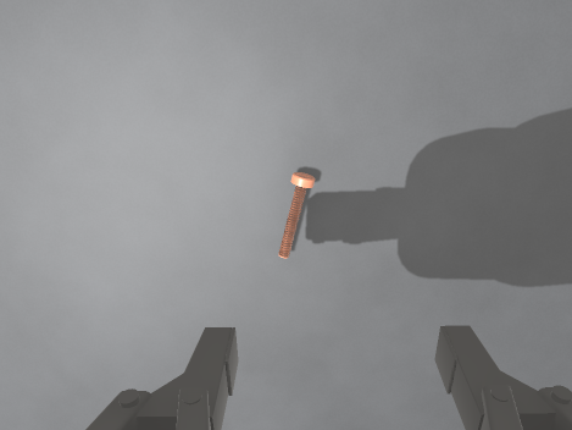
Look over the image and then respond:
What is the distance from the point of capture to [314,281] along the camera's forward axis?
0.203 meters

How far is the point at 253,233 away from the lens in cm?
19.7

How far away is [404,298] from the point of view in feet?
0.663

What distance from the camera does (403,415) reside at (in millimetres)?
225

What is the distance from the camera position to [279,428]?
0.766 feet

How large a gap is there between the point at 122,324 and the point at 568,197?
211 mm

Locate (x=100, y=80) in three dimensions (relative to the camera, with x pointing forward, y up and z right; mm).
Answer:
(181, 53, -73)

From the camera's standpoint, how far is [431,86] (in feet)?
0.559

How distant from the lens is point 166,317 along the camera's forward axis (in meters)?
0.215

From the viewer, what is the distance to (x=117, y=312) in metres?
0.217

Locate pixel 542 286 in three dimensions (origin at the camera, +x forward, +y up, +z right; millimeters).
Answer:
(194, -33, 117)

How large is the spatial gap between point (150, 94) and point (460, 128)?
12.4 cm

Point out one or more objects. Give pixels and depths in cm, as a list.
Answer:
- bolt (295, 210): 18.5 cm

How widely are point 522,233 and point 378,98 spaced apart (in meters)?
0.087
